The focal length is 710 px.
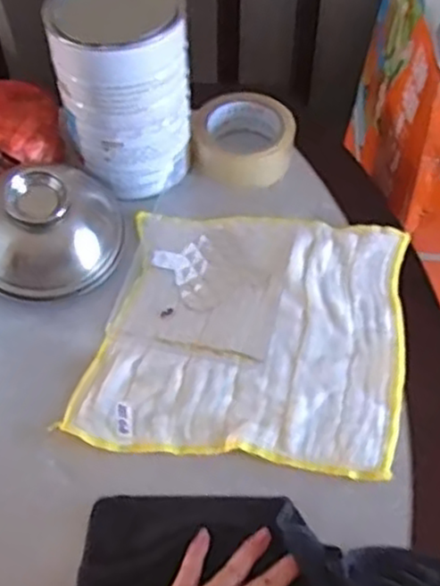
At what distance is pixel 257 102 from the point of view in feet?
2.547

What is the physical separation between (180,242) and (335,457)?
0.256 meters

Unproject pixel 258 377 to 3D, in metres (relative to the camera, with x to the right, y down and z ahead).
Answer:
(0.033, 0.072, 0.613)

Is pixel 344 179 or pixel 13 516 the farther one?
pixel 344 179

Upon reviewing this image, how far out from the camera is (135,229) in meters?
0.701

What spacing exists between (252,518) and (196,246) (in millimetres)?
273

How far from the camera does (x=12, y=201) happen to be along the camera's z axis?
641 mm

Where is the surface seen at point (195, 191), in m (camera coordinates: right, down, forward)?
(-0.027, -0.107, 0.755)

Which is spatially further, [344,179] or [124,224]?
[344,179]

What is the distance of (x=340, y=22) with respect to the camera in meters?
1.090

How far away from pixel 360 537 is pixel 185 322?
235mm

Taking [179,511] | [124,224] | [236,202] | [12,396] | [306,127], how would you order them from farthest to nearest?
[306,127], [236,202], [124,224], [12,396], [179,511]

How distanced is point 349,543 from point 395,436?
9.5 cm

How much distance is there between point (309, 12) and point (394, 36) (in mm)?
254

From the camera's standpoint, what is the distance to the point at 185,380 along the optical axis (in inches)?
23.98

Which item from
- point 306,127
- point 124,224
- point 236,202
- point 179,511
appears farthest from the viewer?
point 306,127

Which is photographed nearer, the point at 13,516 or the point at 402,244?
the point at 13,516

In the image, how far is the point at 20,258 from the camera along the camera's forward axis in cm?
65.7

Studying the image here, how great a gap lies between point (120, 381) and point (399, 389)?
9.32 inches

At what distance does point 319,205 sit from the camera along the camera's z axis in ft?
2.407

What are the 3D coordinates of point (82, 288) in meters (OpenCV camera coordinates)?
(-0.128, -0.004, 0.660)

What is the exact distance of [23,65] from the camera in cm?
116.2

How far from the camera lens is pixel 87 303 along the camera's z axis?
0.656m
